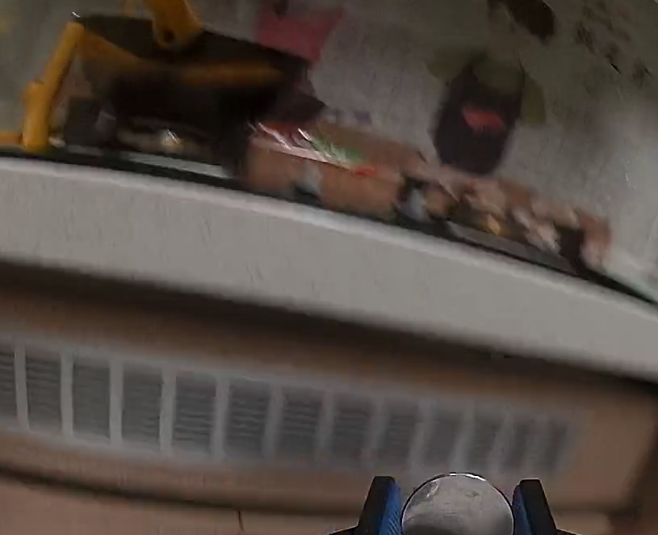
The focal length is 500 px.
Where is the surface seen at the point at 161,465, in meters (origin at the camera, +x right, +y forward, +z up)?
(-0.126, 0.321, -0.131)

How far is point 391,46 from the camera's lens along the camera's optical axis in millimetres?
819

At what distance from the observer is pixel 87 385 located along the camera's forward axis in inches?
11.81

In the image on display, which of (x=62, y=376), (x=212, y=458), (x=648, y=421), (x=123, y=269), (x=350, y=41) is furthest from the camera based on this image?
(x=350, y=41)

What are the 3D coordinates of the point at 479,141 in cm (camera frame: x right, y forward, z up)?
(26.8, 88.3, 24.2)

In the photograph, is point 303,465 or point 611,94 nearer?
point 303,465

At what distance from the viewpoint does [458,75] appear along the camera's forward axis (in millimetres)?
849

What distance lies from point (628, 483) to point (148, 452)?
463mm

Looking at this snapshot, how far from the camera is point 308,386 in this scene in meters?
0.33

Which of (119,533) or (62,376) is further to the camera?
(119,533)

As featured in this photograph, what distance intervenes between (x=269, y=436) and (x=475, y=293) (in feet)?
0.56

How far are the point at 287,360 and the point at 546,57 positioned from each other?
2.769 ft

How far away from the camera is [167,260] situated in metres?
0.27

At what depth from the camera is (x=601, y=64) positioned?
2.869 ft

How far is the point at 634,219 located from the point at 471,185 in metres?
0.42

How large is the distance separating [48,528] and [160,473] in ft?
0.41

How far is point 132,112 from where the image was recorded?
19.50 inches

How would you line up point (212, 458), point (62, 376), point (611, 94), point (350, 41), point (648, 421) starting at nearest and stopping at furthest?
point (62, 376) < point (212, 458) < point (648, 421) < point (350, 41) < point (611, 94)

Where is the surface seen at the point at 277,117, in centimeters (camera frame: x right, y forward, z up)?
(-9.6, 82.2, 25.5)

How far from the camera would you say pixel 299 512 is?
0.35m

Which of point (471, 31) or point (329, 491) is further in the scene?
point (471, 31)

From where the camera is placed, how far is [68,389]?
29.8cm

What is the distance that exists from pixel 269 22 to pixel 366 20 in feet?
0.55
